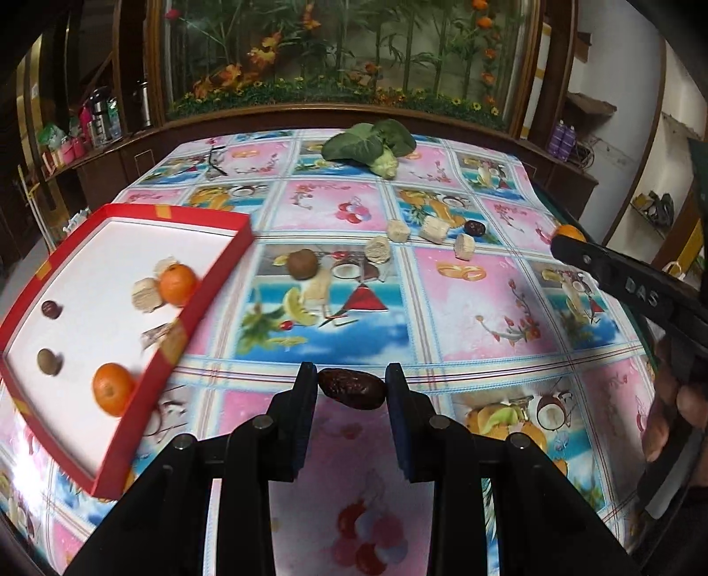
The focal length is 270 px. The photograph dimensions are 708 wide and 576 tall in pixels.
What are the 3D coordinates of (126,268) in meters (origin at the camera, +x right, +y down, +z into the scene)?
(-0.223, -0.031, 0.202)

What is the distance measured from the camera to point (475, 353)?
0.18 m

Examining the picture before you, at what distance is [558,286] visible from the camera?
0.24 metres

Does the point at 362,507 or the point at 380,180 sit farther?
the point at 380,180

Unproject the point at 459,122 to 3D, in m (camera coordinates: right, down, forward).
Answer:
(0.498, -0.812, 0.983)

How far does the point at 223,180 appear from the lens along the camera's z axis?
345mm

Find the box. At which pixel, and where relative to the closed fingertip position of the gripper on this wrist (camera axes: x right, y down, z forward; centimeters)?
(213, 284), offset (-10.5, -4.7, 5.8)

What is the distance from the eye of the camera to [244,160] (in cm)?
39.3

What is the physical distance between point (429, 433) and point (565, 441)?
0.16 metres

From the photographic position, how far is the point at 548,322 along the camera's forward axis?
20.7 cm

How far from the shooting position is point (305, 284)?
0.21 meters

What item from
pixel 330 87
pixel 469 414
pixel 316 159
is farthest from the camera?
pixel 330 87

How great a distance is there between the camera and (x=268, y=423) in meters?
0.07

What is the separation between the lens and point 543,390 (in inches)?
6.35

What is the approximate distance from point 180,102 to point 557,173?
6.141ft

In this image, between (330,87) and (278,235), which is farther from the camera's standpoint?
(330,87)

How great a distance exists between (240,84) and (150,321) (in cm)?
122.7

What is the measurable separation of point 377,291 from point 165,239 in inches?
8.88
